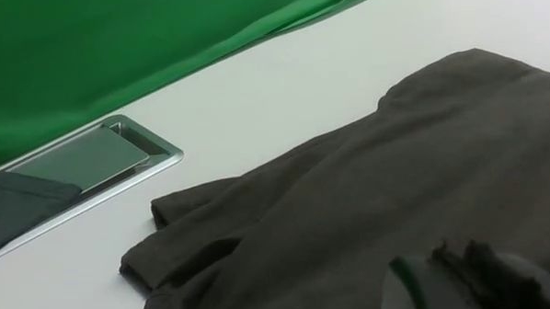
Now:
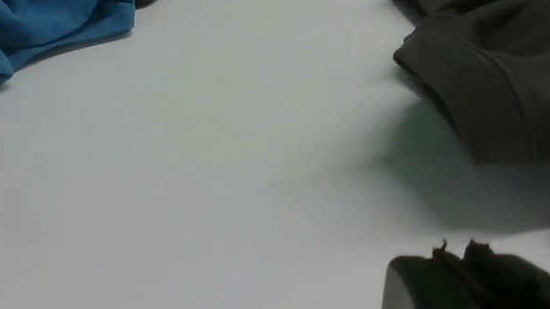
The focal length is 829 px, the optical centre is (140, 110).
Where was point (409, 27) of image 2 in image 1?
[141, 302]
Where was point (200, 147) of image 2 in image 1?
out of view
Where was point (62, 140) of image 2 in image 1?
out of view
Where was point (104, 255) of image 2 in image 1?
out of view
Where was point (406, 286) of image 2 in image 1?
on the gripper
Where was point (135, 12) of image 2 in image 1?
out of view
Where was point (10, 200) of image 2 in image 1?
out of view
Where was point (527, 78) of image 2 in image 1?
out of view
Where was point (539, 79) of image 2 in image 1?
out of view
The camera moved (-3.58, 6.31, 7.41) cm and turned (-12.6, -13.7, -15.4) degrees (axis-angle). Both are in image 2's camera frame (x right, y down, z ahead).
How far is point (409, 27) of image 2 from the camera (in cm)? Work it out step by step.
In image 1: (141, 302)
Lens distortion: small
With the camera's turn undone = (141, 302) rotated by (12.6, 13.7, 15.4) degrees = (312, 140)
Parallax in y = 140 − 27 = 113 px
Pixels from centre = 140 − 110 = 30 px
Depth = (focal length × move down − pixels from centre × move ahead) / parallax = (829 × 6.31 − 30 × 7.41) / 113 = (5230.99 − 222.3) / 113 = 5008.69 / 113 = 44.3 cm
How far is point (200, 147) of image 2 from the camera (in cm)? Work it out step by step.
In image 1: out of view, so can't triangulate
Depth ≈ 38.5 cm
